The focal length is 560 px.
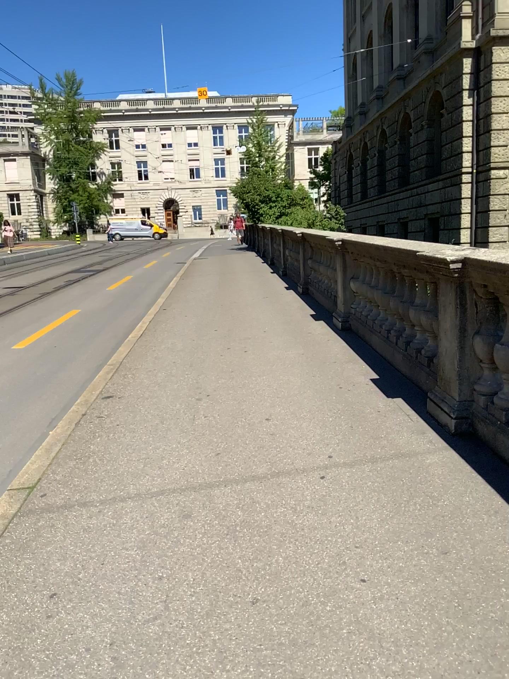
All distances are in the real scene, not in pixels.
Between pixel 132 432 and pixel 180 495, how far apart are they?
1.01m

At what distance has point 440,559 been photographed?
220cm

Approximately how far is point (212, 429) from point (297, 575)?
1648 millimetres

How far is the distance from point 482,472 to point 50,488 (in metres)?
2.28

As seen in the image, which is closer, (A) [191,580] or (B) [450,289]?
(A) [191,580]

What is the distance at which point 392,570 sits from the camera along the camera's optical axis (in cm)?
217

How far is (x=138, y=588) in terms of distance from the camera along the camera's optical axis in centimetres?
219

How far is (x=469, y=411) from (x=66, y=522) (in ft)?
7.56

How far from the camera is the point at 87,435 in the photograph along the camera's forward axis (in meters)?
3.82

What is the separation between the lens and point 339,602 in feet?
6.63

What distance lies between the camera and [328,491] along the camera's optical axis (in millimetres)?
2822

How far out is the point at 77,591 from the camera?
220 centimetres

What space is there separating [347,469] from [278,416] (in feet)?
3.02

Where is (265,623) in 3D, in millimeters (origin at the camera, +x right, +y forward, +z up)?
(33, 1950, -986)

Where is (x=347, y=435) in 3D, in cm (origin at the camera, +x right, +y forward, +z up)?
(57, 349, -60)

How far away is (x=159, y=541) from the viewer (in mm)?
2500

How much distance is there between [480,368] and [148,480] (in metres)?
1.96

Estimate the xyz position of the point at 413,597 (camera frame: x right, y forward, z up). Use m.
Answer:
(0.56, 2.02, -0.93)

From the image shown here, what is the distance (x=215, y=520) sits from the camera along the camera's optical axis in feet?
8.68
